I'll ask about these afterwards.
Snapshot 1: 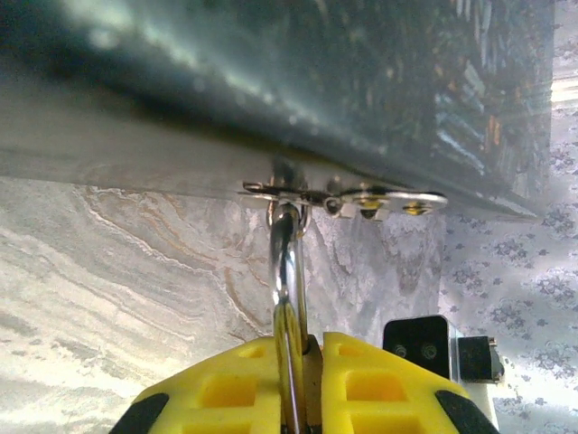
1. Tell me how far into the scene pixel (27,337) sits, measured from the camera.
0.094 meters
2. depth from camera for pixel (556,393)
0.521 meters
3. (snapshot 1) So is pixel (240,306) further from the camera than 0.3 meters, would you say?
nope
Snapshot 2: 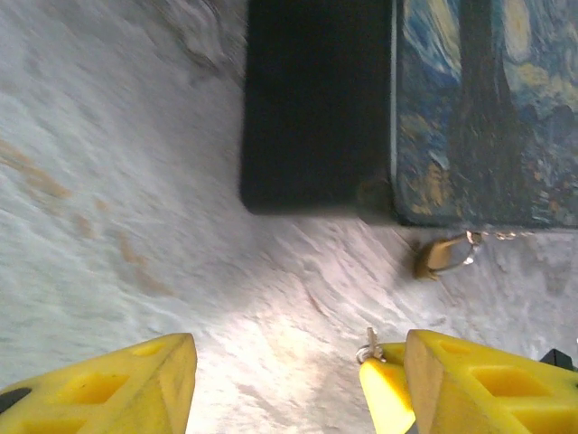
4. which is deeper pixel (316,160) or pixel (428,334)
pixel (316,160)
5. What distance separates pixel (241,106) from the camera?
0.166 meters
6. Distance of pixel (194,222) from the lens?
0.154 meters
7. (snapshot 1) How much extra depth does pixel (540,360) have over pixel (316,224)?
0.319 meters
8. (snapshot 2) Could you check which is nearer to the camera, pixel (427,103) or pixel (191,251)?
pixel (427,103)
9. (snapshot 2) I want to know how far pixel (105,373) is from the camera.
0.070 meters
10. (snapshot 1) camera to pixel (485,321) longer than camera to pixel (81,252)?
yep
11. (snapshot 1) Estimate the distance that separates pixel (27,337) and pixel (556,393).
0.670 meters
